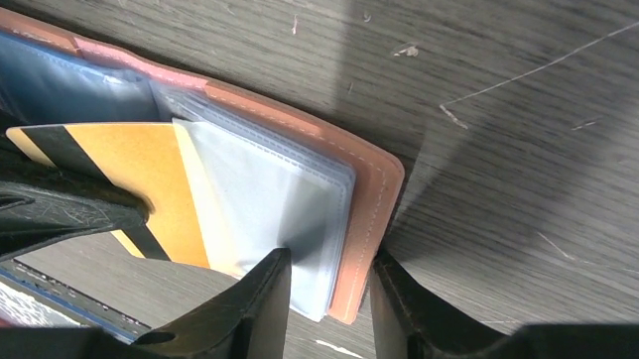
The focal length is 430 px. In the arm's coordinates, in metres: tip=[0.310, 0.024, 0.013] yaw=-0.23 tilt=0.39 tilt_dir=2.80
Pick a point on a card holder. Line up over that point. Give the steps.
Card holder: pixel (53, 88)
Where the gripper would land: (327, 257)
Offset right in the picture ~ -0.092 m
Offset up in the picture ~ 0.048 m
Picture right, in the arm's axes = (cos(yaw), sin(yaw)) = (cos(-0.23), sin(-0.23)) = (0.974, -0.228)
Picture up, in the arm's axes = (-sin(yaw), cos(yaw)) = (0.228, 0.974)
Move = offset right * picture right + offset up * picture up = -0.092 * (0.974, -0.228) + 0.048 * (0.228, 0.974) = (-0.079, 0.068) m
Goal = tip + move = (0.310, 0.024) + (-0.079, 0.068) = (0.231, 0.092) m
Length of the move = sqrt((-0.079)**2 + 0.068**2) = 0.104 m
Lined up to begin with (within 0.02 m)? 0.104 >= 0.02, so no
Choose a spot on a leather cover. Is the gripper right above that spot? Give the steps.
Leather cover: pixel (377, 168)
Where the gripper would land: (327, 257)
Offset right in the picture ~ 0.015 m
Offset up in the picture ~ 0.048 m
Picture right, in the arm's axes = (cos(yaw), sin(yaw)) = (cos(-0.23), sin(-0.23)) = (0.974, -0.228)
Picture up, in the arm's axes = (-sin(yaw), cos(yaw)) = (0.228, 0.974)
Move = offset right * picture right + offset up * picture up = 0.015 * (0.974, -0.228) + 0.048 * (0.228, 0.974) = (0.026, 0.043) m
Goal = tip + move = (0.310, 0.024) + (0.026, 0.043) = (0.336, 0.067) m
Length of the move = sqrt(0.026**2 + 0.043**2) = 0.050 m
Lined up (within 0.02 m)? 0.050 >= 0.02, so no
